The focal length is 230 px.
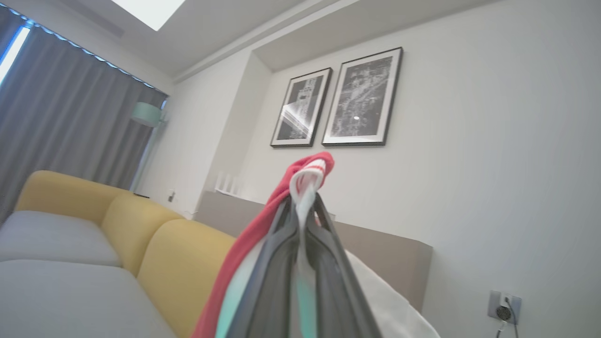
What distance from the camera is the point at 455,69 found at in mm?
1153

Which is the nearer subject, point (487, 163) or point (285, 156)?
point (487, 163)

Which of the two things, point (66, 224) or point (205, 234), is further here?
point (66, 224)

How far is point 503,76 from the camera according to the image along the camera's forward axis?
1.005 m

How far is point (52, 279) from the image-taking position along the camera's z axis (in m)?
0.815

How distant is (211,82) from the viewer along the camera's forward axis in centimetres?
232.8

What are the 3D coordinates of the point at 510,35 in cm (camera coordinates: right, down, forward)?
(100.6, -68.7, 103.7)

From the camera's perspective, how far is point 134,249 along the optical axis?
1.364 metres

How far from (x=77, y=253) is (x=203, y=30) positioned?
2147 millimetres

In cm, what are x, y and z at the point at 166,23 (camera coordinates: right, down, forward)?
(-133.9, -156.1, 222.2)

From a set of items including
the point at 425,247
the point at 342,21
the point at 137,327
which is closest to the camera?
the point at 137,327

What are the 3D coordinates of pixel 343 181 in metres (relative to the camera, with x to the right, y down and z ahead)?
(0.250, 0.014, 1.328)

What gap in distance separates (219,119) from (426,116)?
155.1cm

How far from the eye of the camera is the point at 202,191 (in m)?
1.735

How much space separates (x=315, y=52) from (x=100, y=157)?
9.213 ft

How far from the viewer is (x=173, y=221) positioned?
1333 millimetres

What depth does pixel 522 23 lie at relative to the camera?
3.348ft

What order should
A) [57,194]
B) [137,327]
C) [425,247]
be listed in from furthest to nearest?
[57,194], [425,247], [137,327]

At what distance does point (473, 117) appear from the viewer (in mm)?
1031

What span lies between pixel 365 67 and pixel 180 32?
201.6 cm

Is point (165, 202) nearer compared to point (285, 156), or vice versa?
point (285, 156)

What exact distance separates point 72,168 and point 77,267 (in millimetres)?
2270

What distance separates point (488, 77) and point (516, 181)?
52.5 cm
